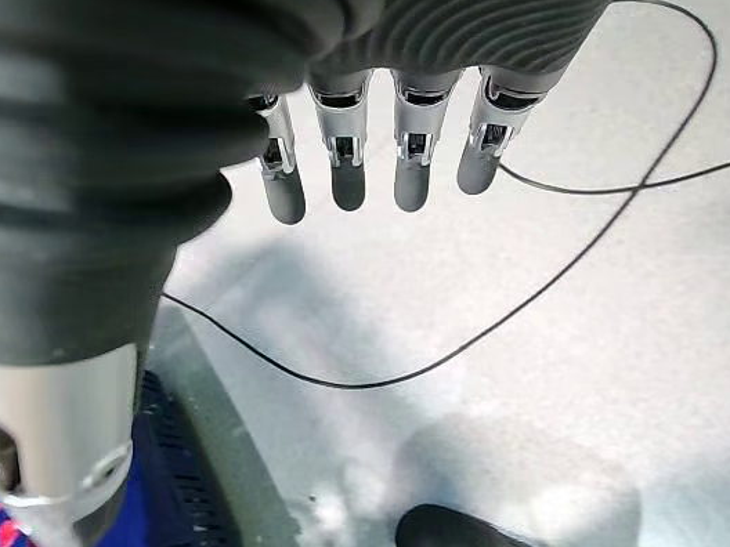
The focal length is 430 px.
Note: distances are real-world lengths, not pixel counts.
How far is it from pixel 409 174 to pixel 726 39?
0.703 m

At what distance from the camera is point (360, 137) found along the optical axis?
15.4 centimetres

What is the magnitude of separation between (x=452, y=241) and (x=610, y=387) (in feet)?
0.873

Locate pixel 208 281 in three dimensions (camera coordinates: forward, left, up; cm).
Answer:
(72.1, 25.6, -1.4)

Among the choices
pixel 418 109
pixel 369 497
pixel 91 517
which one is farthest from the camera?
pixel 369 497

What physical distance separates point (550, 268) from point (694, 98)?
0.306 meters

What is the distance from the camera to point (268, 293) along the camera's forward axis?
67.3cm

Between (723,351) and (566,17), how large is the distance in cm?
52.8

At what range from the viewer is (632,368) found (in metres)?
0.484

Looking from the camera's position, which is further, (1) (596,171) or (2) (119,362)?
(1) (596,171)

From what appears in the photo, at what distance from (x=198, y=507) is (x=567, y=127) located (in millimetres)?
674

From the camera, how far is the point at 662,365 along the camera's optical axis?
47.7 cm

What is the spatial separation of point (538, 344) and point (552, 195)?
0.209 m

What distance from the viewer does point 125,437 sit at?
76 millimetres

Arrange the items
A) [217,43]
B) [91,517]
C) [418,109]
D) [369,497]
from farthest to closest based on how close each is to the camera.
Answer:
[369,497] > [418,109] > [91,517] > [217,43]

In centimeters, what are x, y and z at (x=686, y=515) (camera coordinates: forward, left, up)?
(41.5, -32.2, -24.3)

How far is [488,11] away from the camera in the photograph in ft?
0.294

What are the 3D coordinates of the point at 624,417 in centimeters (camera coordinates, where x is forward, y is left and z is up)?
(46.7, -28.5, -15.9)

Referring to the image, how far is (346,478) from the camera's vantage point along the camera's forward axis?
52.6cm

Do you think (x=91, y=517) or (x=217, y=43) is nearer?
(x=217, y=43)

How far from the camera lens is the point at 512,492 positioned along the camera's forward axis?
18.41 inches

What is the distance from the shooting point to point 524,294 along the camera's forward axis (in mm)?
551
